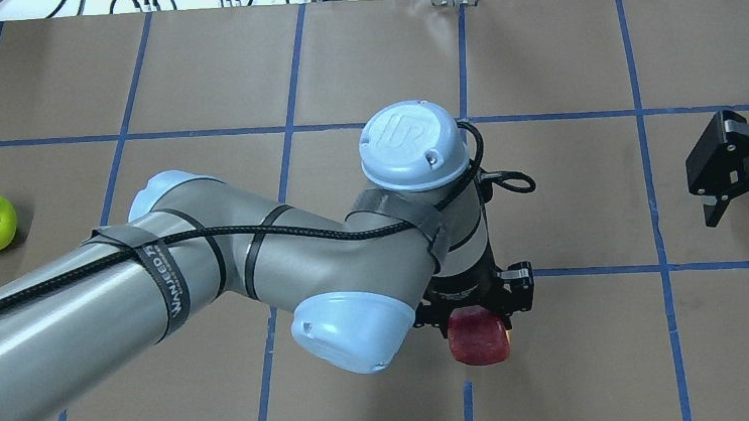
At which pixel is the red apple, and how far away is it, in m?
(477, 335), 0.753 m
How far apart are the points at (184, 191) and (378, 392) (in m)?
0.39
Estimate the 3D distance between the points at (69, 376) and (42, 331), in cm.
2.8
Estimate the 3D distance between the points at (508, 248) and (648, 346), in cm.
21.1
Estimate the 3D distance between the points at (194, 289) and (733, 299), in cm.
64.3
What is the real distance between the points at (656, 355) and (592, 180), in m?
0.25
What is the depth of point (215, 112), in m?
1.01
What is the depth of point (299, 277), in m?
0.49
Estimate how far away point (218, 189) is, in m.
0.52
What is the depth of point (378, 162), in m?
0.49
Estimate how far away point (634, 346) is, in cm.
83.4
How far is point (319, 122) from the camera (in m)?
0.99
